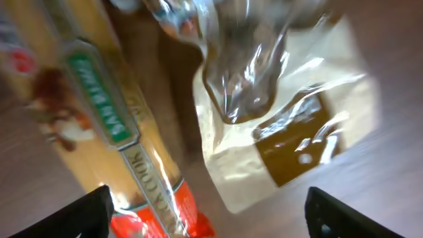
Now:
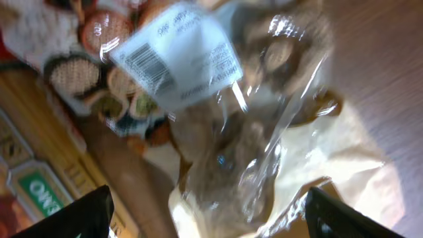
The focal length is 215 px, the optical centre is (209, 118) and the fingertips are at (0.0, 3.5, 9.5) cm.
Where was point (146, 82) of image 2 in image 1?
out of view
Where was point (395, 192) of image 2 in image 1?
[372, 103]
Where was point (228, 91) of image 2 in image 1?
out of view
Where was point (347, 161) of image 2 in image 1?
[337, 68]
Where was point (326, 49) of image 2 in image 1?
out of view
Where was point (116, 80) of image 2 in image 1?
out of view
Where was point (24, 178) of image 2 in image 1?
[71, 56]
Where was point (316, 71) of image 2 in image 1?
out of view
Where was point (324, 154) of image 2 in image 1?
[321, 59]
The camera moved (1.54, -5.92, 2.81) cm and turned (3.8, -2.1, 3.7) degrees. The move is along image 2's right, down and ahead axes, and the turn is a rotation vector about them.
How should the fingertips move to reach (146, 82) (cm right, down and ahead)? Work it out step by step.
In image 1: out of view, so can't triangulate
Estimated depth ≈ 10.4 cm
Right of the camera = (x - centre x) * depth / focal length = (146 - 209) * 10.4 / 215 = -3.0 cm
Down from the camera = (y - centre y) * depth / focal length = (82 - 118) * 10.4 / 215 = -1.7 cm
From the fingertips = (right, down, depth) - fingertips = (-3.0, -1.7, 10.4) - (0.0, 3.5, 9.5) = (-3.0, -5.2, 0.9) cm
Is that point where the fingertips would close? no
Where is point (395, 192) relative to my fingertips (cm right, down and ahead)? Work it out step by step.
In image 1: (372, 103)
Lens distortion: small
Corrected for the turn = (372, 103) rotated by (-3.8, 2.1, -3.7) degrees = (383, 106)
Parallax in y = 106 - 192 = -86 px
Pixels from centre = 106 - 118 = -12 px
Depth = (focal length * move down - pixels from centre * move ahead) / parallax = (215 * (-5.92) - (-12) * 2.81) / (-86) = (-1272.8 - (-33.72)) / (-86) = -1239.08 / (-86) = 14.4 cm
Right of the camera = (x - centre x) * depth / focal length = (395 - 209) * 14.4 / 215 = 12.5 cm
Down from the camera = (y - centre y) * depth / focal length = (192 - 118) * 14.4 / 215 = 5.0 cm
From the fingertips = (right, down, depth) - fingertips = (12.5, 5.0, 14.4) - (0.0, 3.5, 9.5) = (12.5, 1.5, 4.9) cm
Is that point where the fingertips would close? no
